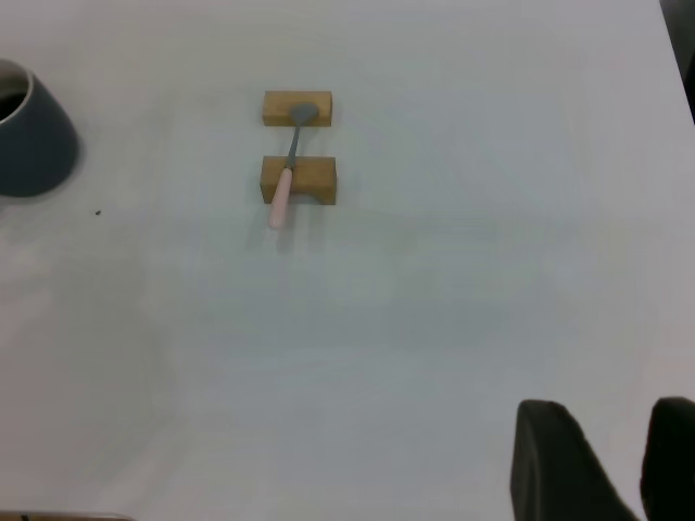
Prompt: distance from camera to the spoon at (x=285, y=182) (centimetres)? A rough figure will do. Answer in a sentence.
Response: The spoon at (x=285, y=182) appears at a camera distance of 52 cm.

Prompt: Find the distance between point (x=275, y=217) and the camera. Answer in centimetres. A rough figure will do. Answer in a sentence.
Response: The camera is separated from point (x=275, y=217) by 51 cm.

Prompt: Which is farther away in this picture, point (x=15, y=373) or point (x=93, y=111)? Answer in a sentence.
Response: For point (x=15, y=373) versus point (x=93, y=111), the deeper object is point (x=93, y=111).

